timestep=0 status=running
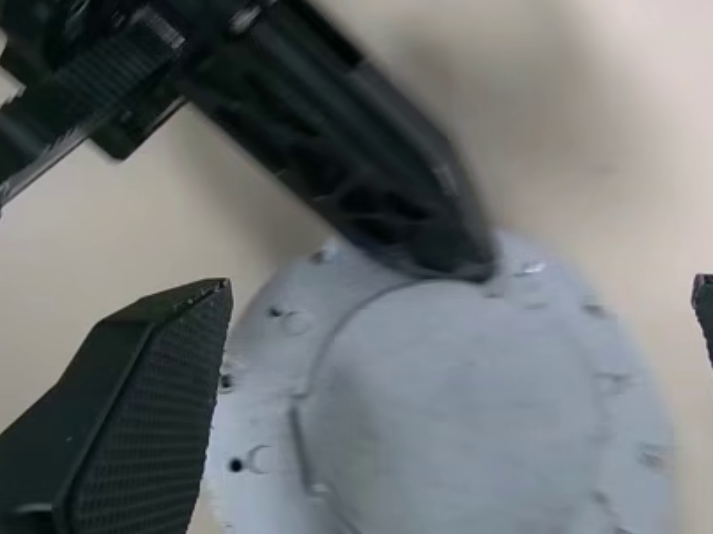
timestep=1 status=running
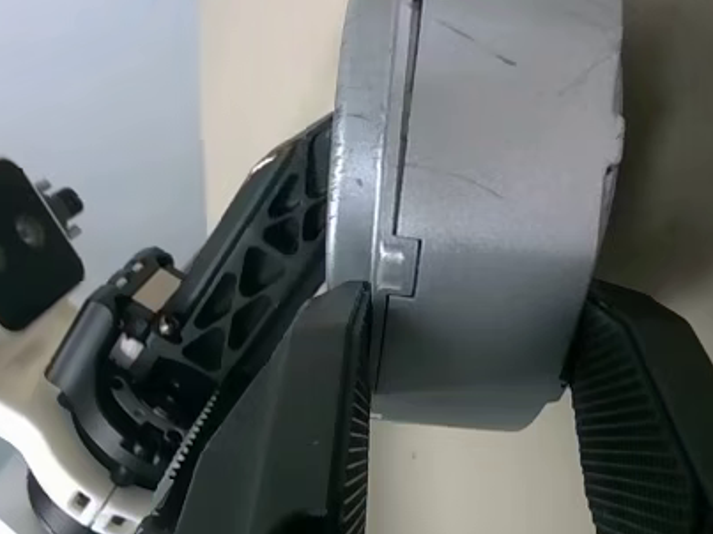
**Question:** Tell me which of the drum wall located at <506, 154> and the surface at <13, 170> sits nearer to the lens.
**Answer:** Looking at the drum wall located at <506, 154> and the surface at <13, 170>, the camera sits closer to the drum wall located at <506, 154>.

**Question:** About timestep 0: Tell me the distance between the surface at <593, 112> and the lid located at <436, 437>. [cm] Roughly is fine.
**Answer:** distance from the surface at <593, 112> to the lid located at <436, 437> is roughly 12 centimetres

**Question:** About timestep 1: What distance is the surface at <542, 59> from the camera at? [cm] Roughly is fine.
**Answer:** The depth at the surface at <542, 59> is 8 centimetres.

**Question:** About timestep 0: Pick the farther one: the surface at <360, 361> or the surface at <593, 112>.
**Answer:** Out of the surface at <360, 361> and the surface at <593, 112>, the one further from the camera is the surface at <593, 112>.

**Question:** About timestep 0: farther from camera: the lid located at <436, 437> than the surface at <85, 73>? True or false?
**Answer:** True

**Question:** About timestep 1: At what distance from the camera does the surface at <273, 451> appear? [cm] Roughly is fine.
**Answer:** The range from the camera to the surface at <273, 451> is 6 centimetres.

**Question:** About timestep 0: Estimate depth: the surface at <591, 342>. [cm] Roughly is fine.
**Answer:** From the lens, the surface at <591, 342> is about 15 centimetres away.

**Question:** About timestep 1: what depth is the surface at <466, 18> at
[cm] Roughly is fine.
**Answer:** The estimated depth of the surface at <466, 18> from the camera is 8 centimetres.

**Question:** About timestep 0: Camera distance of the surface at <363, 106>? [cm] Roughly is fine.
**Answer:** Along the camera's viewing axis, the surface at <363, 106> is 13 centimetres out.

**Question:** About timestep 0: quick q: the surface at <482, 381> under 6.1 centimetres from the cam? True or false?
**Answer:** False

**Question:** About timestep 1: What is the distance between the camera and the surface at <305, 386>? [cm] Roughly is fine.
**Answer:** Along the camera's viewing axis, the surface at <305, 386> is 7 centimetres out.

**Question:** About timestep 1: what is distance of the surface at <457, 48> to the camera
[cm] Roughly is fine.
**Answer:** The camera is separated from the surface at <457, 48> by 8 centimetres.

